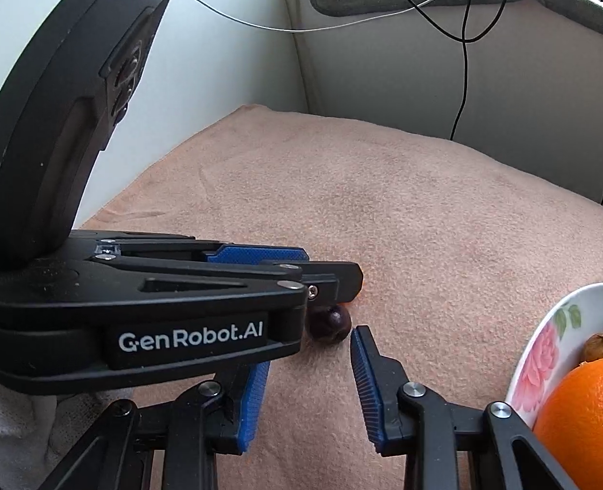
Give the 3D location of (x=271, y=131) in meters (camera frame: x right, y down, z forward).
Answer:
(-0.034, -0.128, 0.317)

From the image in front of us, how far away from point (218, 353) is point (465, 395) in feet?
0.396

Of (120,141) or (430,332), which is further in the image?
(120,141)

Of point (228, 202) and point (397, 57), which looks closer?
point (228, 202)

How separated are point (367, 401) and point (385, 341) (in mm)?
69

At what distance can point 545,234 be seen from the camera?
0.524 feet

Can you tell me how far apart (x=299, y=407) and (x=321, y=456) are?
0.027 m

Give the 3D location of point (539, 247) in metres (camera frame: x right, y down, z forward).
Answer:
(0.162, 0.000, 0.155)

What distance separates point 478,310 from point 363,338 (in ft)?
0.275

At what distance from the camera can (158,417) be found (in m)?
0.065

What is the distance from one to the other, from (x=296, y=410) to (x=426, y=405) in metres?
0.078

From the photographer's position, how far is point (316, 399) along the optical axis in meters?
0.128

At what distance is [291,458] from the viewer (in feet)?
0.356

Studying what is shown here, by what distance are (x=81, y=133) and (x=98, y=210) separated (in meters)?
0.269

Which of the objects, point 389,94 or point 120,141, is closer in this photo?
point 120,141

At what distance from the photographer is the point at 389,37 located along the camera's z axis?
0.315 m

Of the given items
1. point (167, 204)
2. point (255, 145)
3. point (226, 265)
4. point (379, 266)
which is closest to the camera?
point (226, 265)

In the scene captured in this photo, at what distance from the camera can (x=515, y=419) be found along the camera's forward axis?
55 mm

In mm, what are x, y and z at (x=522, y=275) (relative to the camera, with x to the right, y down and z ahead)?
(136, 17, 145)

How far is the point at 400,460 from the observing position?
99 mm

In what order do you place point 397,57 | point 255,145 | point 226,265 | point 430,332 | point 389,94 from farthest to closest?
point 389,94 → point 397,57 → point 255,145 → point 430,332 → point 226,265

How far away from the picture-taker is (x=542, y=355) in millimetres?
91

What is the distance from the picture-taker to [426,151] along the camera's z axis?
0.239m
